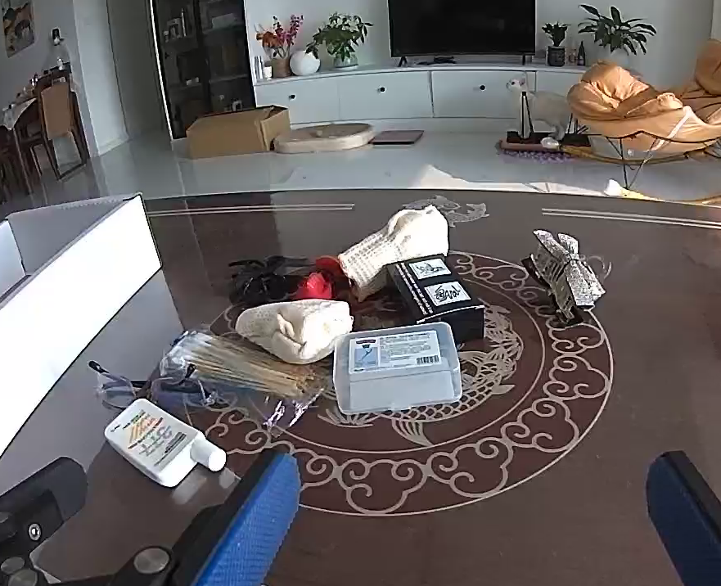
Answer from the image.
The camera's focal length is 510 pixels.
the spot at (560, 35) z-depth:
240 cm
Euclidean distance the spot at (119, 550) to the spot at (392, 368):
23 cm
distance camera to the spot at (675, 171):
188 cm
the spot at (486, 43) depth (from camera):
259 cm
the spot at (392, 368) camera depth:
34 cm
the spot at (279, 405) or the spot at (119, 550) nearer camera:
the spot at (119, 550)
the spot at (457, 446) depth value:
31 cm
